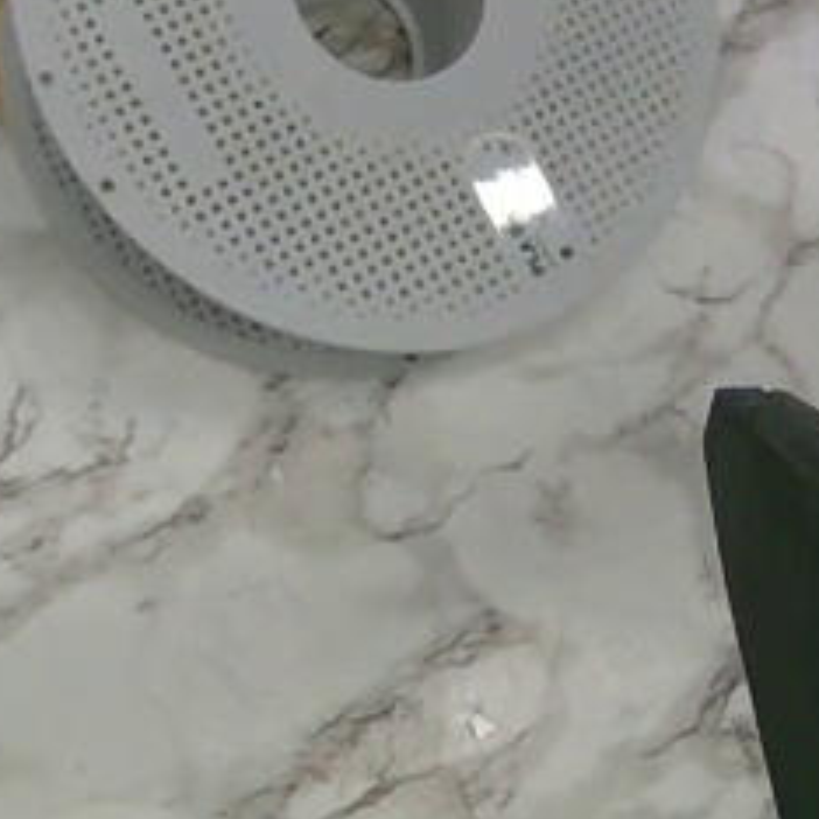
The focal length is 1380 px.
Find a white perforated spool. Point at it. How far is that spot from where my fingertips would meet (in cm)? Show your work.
Where the fingertips would meet: pixel (317, 428), depth ≈ 14.9 cm
White perforated spool: pixel (334, 204), depth ≈ 35.1 cm
Forward = object depth - fingertip depth = 35.1 - 14.9 = 20.2 cm
Right of the fingertips ≈ -0.4 cm
Down from the fingertips ≈ -3.1 cm
Straight-line distance = sqrt(forward^2 + right^2 + down^2) = sqrt(20.2^2 + (-0.4)^2 + (-3.1)^2) = 20.4 cm
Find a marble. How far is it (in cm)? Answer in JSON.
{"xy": [309, 743], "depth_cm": 39.1}
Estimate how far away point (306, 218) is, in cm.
34.9
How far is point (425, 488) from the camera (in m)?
0.41
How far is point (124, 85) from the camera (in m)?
0.34
